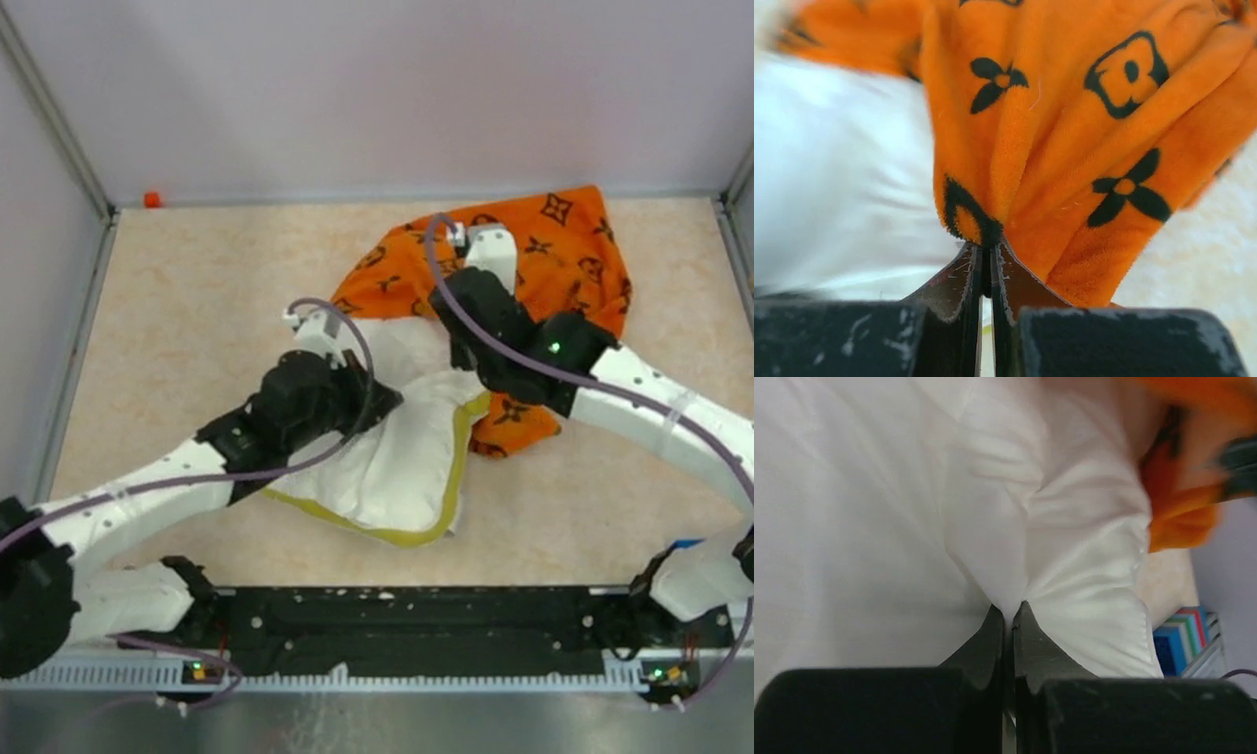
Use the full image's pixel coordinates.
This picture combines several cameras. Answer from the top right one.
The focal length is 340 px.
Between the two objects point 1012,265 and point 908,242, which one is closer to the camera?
point 1012,265

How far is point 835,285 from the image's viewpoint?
1.060 ft

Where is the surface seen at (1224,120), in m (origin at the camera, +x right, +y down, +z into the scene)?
(0.190, -0.060, 0.297)

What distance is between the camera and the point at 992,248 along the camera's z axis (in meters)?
0.12

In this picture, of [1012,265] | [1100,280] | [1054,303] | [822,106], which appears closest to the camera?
[1054,303]

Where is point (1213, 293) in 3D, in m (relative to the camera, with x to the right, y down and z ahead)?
(0.222, 0.113, 0.365)

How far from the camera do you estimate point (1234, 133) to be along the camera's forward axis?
29.5 cm

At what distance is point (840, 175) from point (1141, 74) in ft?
1.00

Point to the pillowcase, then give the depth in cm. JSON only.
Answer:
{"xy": [1104, 117], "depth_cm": 28.3}

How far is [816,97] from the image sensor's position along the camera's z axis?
349 millimetres

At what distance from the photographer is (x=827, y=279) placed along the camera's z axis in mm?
326

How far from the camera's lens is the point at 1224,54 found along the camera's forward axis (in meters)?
0.30

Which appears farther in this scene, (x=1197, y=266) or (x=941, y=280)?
(x=1197, y=266)

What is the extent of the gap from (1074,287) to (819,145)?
0.29 metres

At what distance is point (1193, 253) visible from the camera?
0.37 meters

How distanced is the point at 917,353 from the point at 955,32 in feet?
0.99

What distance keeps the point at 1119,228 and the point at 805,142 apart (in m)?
0.32

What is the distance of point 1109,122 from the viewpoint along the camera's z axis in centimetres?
28.5
